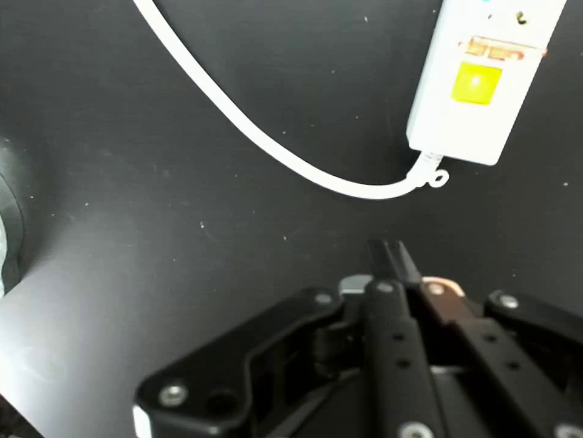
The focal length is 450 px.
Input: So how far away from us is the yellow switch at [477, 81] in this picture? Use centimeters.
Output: 22.6
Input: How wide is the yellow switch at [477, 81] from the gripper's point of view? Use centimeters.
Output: 2.0
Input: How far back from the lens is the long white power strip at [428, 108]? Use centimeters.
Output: 23.8
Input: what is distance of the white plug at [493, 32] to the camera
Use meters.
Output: 0.220
